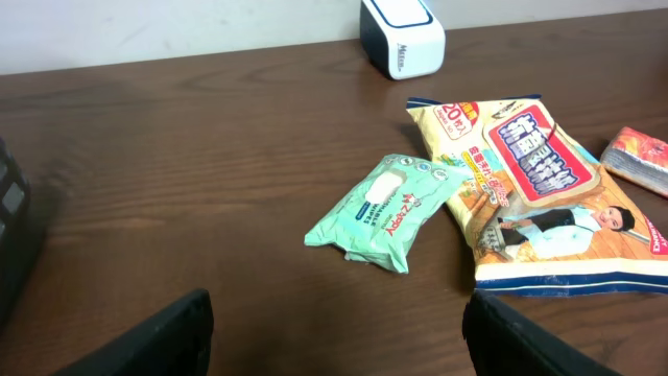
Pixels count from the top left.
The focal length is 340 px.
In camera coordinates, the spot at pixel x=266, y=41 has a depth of 21.3 in.
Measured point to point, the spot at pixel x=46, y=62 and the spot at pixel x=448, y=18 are 25.1 in apart.
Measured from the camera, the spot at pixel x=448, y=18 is 23.6 in away.
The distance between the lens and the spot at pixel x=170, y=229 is 10.9 in.
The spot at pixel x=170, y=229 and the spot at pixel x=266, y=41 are 14.9 in apart.
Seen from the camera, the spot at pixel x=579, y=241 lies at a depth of 8.1 in.
